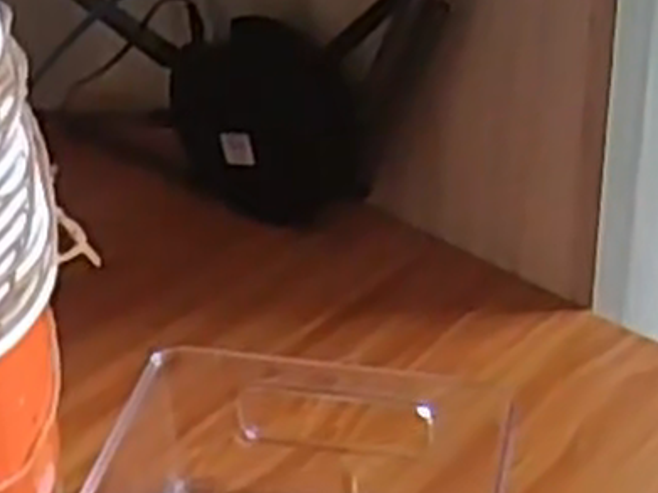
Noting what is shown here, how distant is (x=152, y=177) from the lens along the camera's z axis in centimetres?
75.8

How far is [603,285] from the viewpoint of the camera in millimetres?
672

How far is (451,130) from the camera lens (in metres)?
0.68

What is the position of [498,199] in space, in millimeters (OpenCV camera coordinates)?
(90, -25, 682)

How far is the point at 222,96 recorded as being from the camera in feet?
2.37

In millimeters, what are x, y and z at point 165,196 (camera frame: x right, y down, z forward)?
(-93, -29, 746)

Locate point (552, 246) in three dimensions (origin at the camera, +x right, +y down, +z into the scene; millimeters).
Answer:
(117, 0, 670)

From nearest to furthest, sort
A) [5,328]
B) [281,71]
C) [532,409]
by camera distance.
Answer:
1. [5,328]
2. [532,409]
3. [281,71]

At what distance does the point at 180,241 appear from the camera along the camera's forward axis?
713 millimetres

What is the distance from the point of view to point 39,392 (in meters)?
0.51

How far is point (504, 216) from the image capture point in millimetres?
685

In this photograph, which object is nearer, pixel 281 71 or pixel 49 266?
pixel 49 266

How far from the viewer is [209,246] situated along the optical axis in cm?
71.3

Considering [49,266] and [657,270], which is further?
[657,270]

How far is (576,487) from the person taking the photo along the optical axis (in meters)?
0.56

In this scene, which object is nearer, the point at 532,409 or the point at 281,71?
the point at 532,409

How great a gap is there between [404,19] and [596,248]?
15.1cm

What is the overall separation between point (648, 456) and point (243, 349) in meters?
0.20

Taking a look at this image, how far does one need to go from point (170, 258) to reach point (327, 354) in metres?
0.11

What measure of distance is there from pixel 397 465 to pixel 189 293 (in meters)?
0.17

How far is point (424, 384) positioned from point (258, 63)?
0.685 ft

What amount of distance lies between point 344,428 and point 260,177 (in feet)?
0.61

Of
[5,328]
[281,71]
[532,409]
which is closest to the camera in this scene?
[5,328]
